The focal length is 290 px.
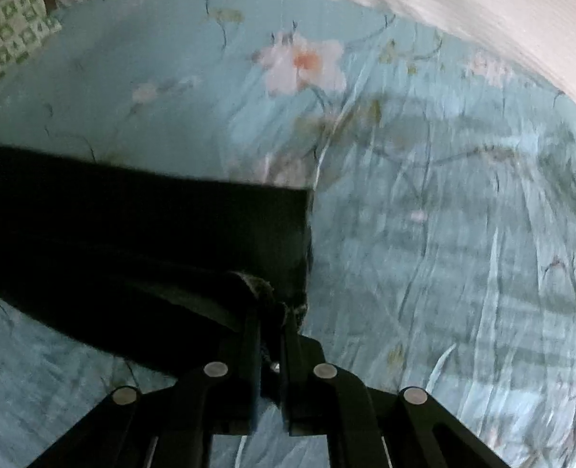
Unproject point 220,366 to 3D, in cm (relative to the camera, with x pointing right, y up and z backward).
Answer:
(-1.8, -3.6, -7.3)

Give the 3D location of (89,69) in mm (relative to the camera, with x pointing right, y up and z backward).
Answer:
(-296, 255, -320)

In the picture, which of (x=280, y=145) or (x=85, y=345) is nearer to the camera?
(x=85, y=345)

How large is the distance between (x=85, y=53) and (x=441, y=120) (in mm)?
542

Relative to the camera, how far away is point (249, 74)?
0.886 ft

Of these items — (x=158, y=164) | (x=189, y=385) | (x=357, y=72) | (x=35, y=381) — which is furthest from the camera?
(x=357, y=72)

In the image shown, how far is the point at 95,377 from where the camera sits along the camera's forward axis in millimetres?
127

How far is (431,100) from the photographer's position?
24.4cm

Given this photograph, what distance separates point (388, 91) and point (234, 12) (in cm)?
23.5

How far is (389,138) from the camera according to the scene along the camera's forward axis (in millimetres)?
227

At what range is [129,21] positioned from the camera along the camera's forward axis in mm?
355

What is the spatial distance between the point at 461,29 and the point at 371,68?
179mm

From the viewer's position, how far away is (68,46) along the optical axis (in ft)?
1.21

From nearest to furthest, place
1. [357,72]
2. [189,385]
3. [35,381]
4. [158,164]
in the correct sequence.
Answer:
1. [189,385]
2. [35,381]
3. [158,164]
4. [357,72]

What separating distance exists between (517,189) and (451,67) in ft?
0.56

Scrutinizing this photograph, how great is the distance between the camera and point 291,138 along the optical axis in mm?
237

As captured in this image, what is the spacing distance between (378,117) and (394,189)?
0.269 ft

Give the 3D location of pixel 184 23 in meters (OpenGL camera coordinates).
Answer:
(-0.139, 0.297, -0.315)

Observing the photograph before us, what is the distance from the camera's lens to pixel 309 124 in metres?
0.24

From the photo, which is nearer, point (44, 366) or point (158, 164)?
point (44, 366)

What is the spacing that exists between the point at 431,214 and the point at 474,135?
0.365 ft

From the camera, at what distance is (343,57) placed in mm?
271

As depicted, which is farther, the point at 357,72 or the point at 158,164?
the point at 357,72
